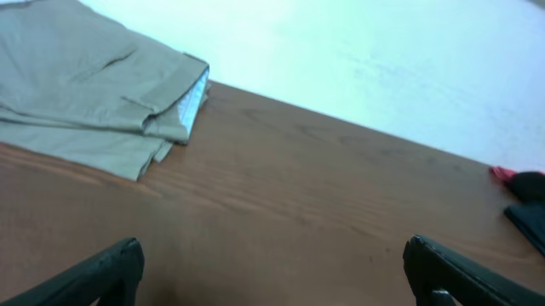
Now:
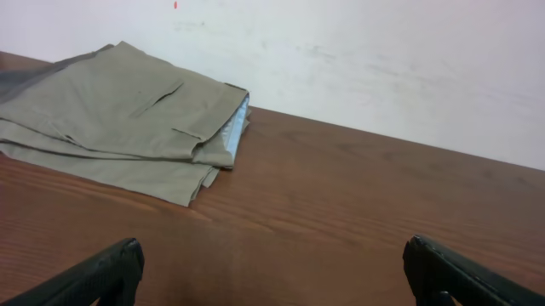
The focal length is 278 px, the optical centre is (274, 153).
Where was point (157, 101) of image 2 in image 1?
[106, 66]
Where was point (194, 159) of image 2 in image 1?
[145, 131]
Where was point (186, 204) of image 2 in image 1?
[134, 178]
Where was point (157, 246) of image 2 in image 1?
[100, 221]
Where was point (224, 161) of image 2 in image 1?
[178, 136]
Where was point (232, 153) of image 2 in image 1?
[187, 127]
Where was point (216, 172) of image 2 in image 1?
[169, 146]
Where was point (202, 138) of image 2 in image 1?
[155, 110]
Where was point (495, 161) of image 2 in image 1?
[437, 150]
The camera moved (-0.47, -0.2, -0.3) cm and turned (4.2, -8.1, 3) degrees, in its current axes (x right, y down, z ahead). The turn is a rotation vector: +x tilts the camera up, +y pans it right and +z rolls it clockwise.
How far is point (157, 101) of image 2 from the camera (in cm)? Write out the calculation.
Same point in image 1: (106, 66)
Lens distortion: small
Corrected for the turn = (106, 66) rotated by (-4.2, 8.1, -3) degrees = (155, 100)
Parallax in x = 155 − 157 = -2 px, too small to triangulate
Estimated depth ≈ 44.0 cm
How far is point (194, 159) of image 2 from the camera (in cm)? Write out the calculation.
Same point in image 1: (145, 131)
Lens distortion: small
Corrected for the turn = (145, 131) rotated by (-4.2, 8.1, -3) degrees = (190, 157)
Parallax in x = 190 − 194 = -4 px, too small to triangulate
Estimated depth ≈ 36.0 cm
